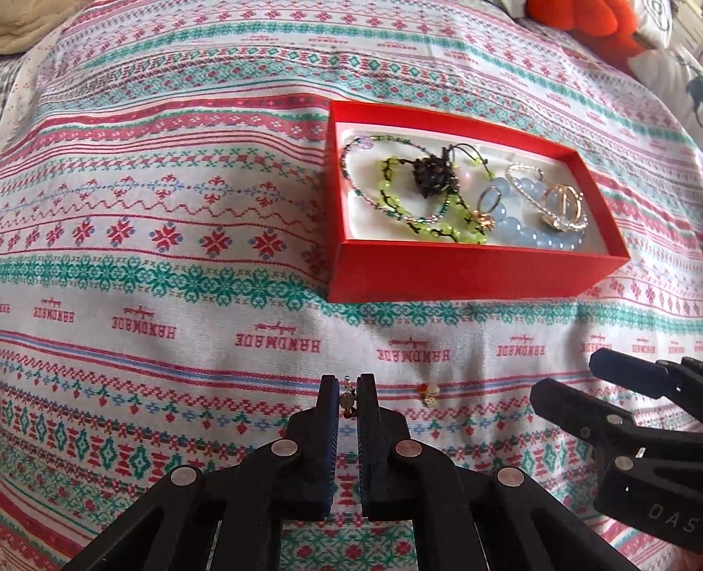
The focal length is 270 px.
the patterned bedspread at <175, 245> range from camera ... 15cm.
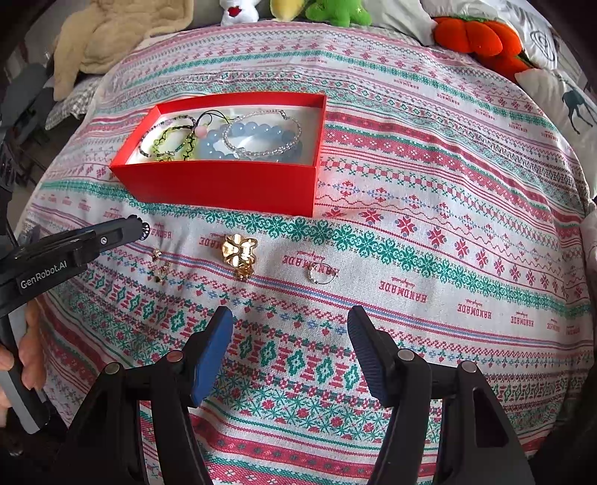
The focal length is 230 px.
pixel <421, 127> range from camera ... 20cm.
